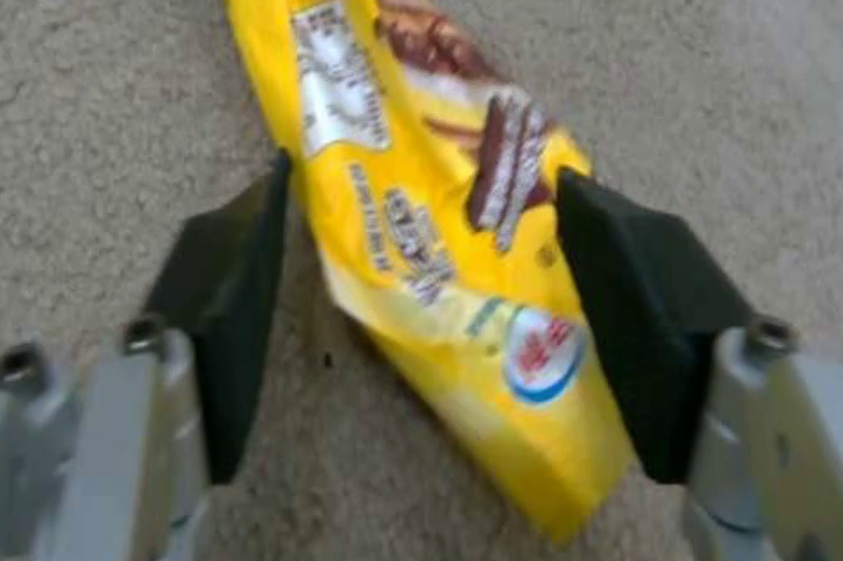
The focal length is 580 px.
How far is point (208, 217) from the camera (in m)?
0.106
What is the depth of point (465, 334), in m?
0.128
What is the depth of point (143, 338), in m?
0.082
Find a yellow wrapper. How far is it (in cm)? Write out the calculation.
Pixel: (427, 162)
Edges: (308, 216), (494, 72)
Size in pixels = sqrt((494 - 308)**2 + (216 - 72)**2) = 235 px
True size ~ 5.5 cm
Depth = focal length * true size / size in pixels = 580 * 5.5 / 235 = 13.6 cm
